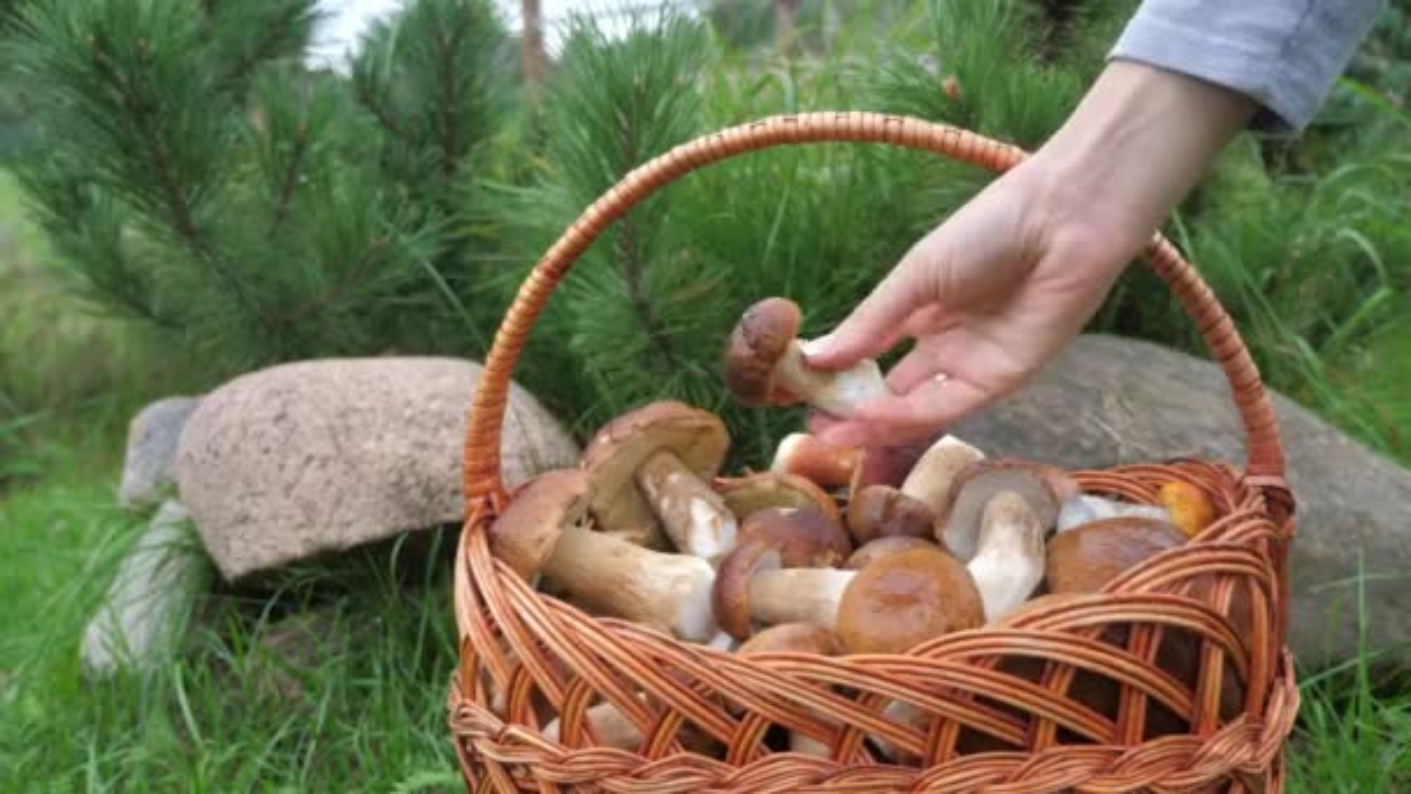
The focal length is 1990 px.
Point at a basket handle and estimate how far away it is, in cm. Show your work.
Pixel: (859, 133)
Opposite edges: (539, 265), (1221, 307)
Apparent size = √((1221 − 539)² + (307 − 265)²) = 683 px
Physical size ≈ 31.1 cm
Depth = focal length × physical size ÷ apparent size = 1990 × 31.1 ÷ 683 = 90.6 cm
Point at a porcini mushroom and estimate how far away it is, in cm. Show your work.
Pixel: (599, 560)
Opposite edges: (507, 507), (715, 628)
Apparent size = √((715 − 507)² + (628 − 507)²) = 241 px
Physical size ≈ 11.2 cm
Depth = focal length × physical size ÷ apparent size = 1990 × 11.2 ÷ 241 = 92.5 cm
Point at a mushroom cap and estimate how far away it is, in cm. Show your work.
Pixel: (639, 446)
Opposite edges: (592, 497), (713, 414)
Apparent size = √((713 − 592)² + (497 − 414)²) = 147 px
Physical size ≈ 7.3 cm
Depth = focal length × physical size ÷ apparent size = 1990 × 7.3 ÷ 147 = 98.8 cm
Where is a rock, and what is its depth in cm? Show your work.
Pixel: (344, 456)
Opposite edges: (182, 488), (553, 419)
Apparent size = √((553 − 182)² + (488 − 419)²) = 377 px
Physical size ≈ 23.3 cm
Depth = focal length × physical size ÷ apparent size = 1990 × 23.3 ÷ 377 = 123.0 cm
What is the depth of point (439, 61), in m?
1.460
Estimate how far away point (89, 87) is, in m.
1.267
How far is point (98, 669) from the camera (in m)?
1.261
